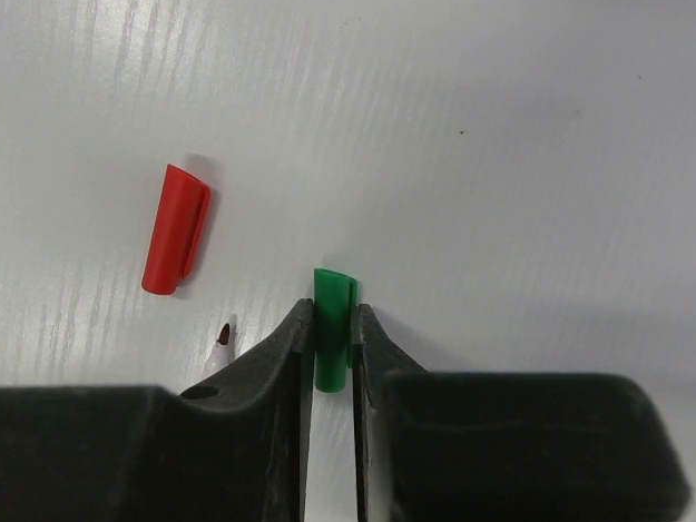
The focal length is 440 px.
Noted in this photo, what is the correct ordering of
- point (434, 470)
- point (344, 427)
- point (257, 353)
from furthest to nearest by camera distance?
point (344, 427)
point (257, 353)
point (434, 470)

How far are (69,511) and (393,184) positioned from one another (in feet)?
0.418

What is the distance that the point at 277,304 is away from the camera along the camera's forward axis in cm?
15.2

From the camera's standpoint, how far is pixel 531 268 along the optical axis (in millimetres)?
148

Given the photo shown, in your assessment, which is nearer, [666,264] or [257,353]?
[257,353]

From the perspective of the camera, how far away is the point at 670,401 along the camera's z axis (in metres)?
0.154

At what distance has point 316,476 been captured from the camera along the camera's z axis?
0.162 meters

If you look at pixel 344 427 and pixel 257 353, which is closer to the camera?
pixel 257 353

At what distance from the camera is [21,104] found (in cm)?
14.3

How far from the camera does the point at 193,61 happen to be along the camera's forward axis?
139 millimetres

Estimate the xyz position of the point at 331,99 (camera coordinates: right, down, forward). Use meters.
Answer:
(-0.005, -0.052, 0.141)

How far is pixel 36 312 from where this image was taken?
154mm

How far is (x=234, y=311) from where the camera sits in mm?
153

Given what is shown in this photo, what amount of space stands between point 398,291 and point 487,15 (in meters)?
0.093

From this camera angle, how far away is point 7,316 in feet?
0.507

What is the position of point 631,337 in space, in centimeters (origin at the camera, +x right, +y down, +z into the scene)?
(10.0, 2.7, 15.1)

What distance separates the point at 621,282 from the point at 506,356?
4.7 centimetres

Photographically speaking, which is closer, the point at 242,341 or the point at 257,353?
the point at 257,353

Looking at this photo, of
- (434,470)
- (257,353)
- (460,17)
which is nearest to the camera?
(434,470)

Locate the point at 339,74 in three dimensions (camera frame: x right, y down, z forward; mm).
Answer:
(-3, -60, 139)

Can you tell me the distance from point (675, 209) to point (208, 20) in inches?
6.48

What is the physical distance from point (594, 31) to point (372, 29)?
70mm

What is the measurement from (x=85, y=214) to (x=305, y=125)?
0.081m
